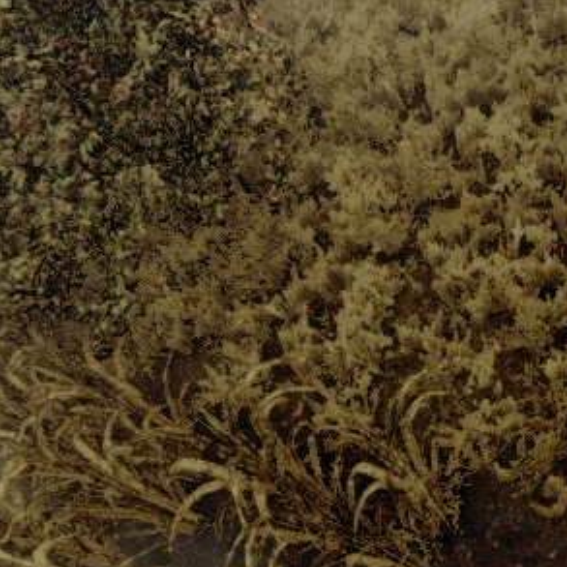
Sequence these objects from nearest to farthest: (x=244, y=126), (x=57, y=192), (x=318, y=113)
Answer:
(x=57, y=192)
(x=244, y=126)
(x=318, y=113)

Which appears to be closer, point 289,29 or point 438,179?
point 438,179

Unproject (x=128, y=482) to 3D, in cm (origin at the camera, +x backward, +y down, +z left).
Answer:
(-423, 130, 96)

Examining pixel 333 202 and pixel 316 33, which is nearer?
pixel 333 202

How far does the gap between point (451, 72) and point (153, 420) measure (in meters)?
4.61

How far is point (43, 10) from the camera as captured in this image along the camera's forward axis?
15.4 ft

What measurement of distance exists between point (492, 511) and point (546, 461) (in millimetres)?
586

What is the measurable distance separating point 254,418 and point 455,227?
2568 millimetres

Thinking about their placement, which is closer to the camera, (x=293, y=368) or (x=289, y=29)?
(x=293, y=368)

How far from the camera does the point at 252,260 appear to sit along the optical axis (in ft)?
18.2

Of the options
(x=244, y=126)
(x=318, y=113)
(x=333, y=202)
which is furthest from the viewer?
(x=318, y=113)

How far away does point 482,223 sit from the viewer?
215 inches

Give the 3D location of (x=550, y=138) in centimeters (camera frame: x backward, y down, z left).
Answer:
(-545, -135, -249)

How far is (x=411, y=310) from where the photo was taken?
5.26 meters

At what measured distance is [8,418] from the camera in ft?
14.4

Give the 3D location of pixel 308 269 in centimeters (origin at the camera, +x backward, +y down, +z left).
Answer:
(-563, -12, -26)

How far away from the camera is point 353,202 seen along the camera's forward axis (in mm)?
5569

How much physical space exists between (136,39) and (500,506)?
4.26m

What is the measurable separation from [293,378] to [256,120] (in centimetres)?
221

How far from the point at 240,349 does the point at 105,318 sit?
123 cm

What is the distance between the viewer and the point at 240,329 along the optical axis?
226 inches

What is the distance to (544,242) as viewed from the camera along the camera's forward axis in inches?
179

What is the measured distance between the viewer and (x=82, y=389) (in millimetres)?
4632
